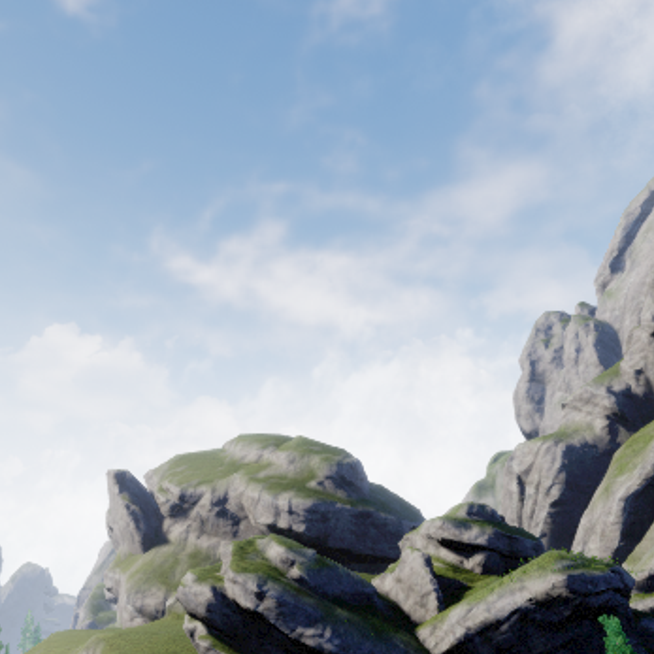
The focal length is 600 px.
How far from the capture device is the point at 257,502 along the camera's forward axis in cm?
6516

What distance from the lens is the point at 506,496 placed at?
7934cm

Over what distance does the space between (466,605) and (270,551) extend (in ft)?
43.5

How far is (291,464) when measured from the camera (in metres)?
72.0

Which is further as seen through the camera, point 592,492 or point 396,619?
point 592,492

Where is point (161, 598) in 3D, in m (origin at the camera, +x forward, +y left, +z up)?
(61.04, 18.23, -29.93)

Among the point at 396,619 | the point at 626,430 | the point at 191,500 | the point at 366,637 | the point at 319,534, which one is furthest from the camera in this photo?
the point at 626,430

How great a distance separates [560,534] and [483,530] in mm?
32240

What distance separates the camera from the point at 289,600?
121 ft

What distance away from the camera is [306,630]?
35.9 meters

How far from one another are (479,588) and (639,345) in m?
52.5

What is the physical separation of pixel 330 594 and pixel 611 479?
42928mm

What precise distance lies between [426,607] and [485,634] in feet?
18.3

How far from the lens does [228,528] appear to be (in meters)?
67.6

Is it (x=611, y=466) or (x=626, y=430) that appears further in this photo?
(x=626, y=430)

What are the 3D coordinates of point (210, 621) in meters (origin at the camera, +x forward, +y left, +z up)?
(39.31, 8.23, -20.70)

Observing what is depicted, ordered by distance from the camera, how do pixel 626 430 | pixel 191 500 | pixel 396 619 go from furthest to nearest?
pixel 626 430 > pixel 191 500 > pixel 396 619

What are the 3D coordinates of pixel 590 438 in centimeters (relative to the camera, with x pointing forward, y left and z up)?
(7766, -3090, -1418)

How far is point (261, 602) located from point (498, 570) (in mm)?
18076

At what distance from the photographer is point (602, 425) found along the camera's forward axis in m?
79.1

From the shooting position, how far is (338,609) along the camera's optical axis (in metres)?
37.5

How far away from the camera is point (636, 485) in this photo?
6655cm
